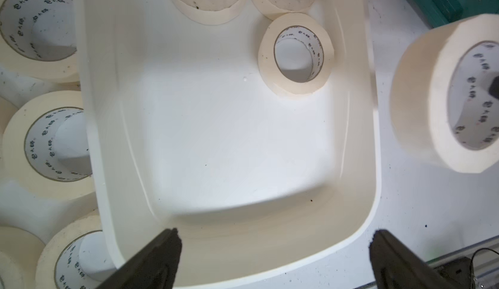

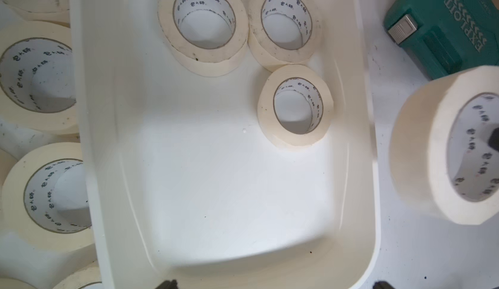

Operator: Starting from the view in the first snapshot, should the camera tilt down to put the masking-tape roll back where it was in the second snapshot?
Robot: no
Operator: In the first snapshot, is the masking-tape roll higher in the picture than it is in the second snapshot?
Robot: yes
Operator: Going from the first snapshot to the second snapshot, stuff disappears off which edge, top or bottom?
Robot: bottom
